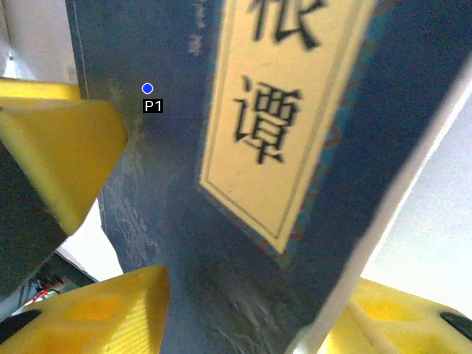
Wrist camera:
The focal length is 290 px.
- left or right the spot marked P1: Left.
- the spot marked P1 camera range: 9 centimeters.
